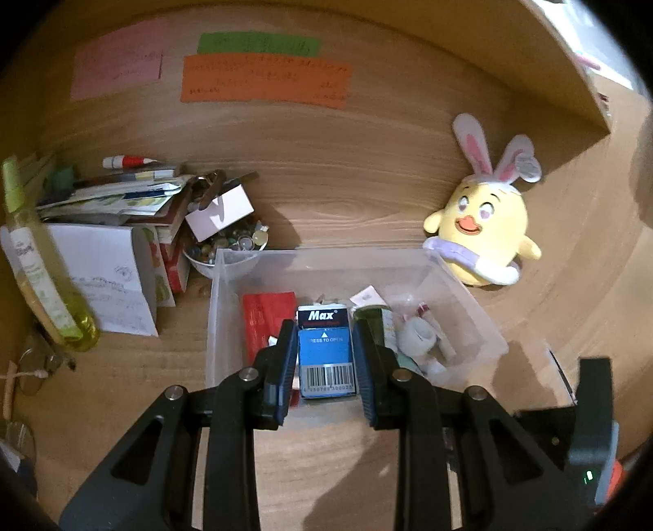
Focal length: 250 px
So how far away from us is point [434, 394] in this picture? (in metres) 0.065 m
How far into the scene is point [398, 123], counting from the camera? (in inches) 12.2 in
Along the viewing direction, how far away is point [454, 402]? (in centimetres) 6.5 cm
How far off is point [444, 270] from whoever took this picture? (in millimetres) 282 mm
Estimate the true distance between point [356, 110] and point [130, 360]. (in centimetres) 40.0 cm
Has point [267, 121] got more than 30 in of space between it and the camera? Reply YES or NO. NO
